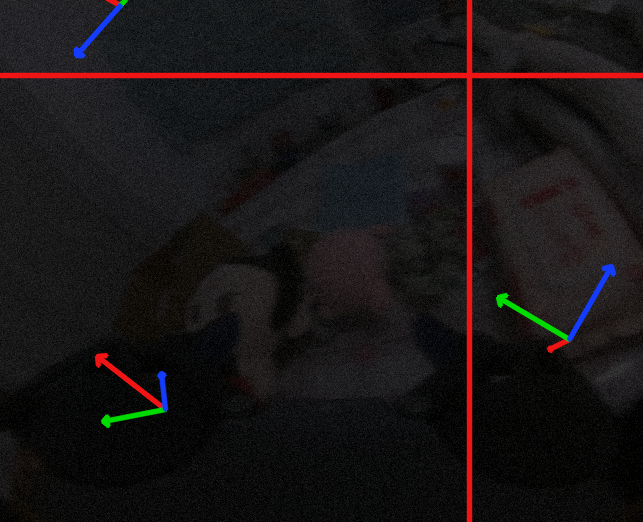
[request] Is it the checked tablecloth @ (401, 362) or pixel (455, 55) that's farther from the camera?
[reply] Pixel (455, 55).
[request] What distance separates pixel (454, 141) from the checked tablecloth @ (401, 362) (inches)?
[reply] Roughly 9.6 inches.
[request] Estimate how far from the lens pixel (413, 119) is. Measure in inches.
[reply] Roughly 18.4 inches.
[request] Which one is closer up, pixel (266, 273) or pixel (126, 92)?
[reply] Pixel (266, 273).
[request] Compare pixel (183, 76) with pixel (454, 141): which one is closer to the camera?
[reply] Pixel (454, 141).
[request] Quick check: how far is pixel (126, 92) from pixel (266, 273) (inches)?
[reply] Roughly 78.3 inches.
